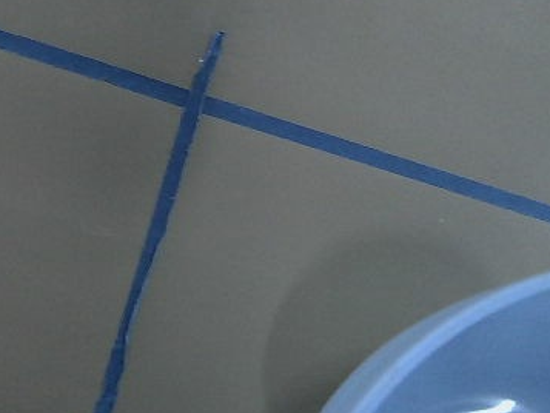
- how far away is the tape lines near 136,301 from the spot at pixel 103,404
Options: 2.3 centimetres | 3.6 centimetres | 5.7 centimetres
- 5.7 centimetres
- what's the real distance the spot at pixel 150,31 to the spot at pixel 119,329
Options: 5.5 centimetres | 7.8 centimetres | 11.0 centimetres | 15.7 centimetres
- 15.7 centimetres
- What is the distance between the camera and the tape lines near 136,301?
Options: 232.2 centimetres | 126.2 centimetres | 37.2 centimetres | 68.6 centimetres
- 37.2 centimetres
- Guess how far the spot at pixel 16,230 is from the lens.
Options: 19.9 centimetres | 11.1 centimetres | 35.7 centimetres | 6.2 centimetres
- 35.7 centimetres
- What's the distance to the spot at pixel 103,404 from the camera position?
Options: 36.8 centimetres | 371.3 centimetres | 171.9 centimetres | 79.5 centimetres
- 36.8 centimetres
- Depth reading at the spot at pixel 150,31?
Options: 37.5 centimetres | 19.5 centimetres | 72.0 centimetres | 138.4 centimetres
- 37.5 centimetres
